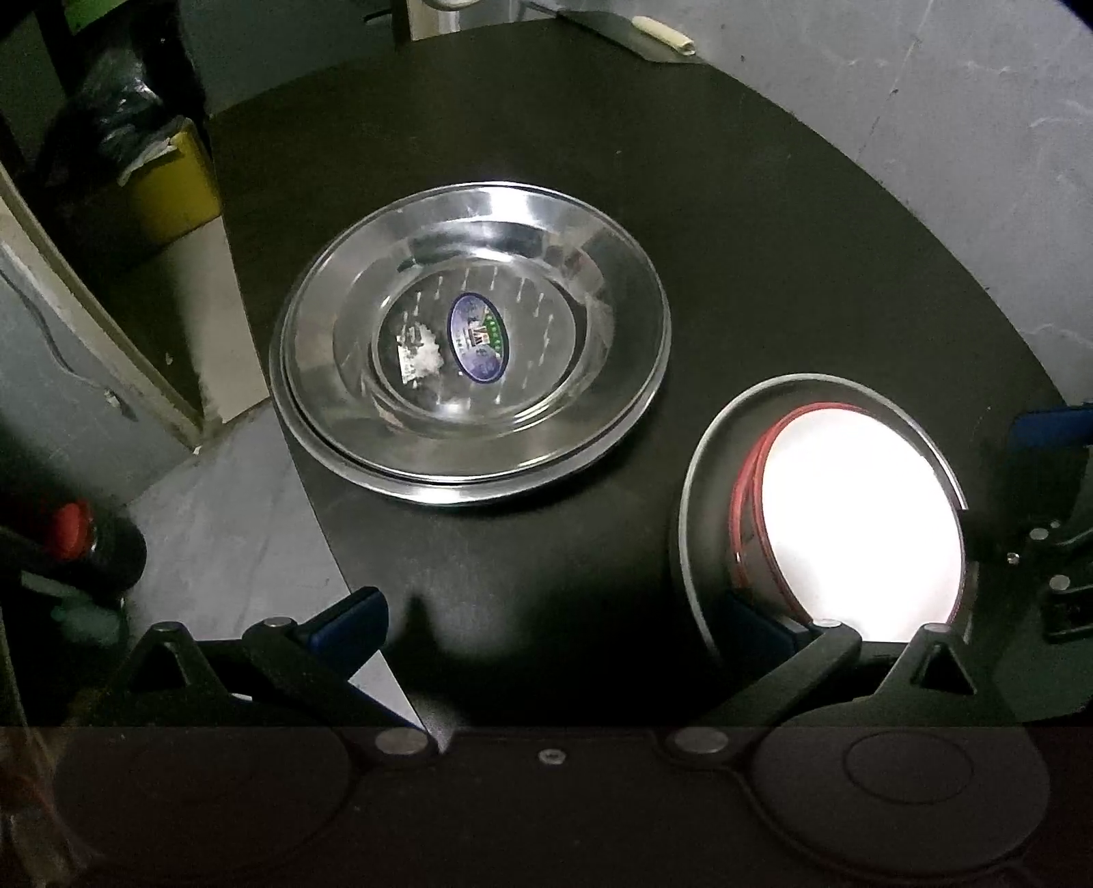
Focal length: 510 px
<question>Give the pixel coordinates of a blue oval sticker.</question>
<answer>(477,337)</answer>
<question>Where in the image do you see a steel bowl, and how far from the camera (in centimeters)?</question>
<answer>(691,491), 14.5 cm</answer>
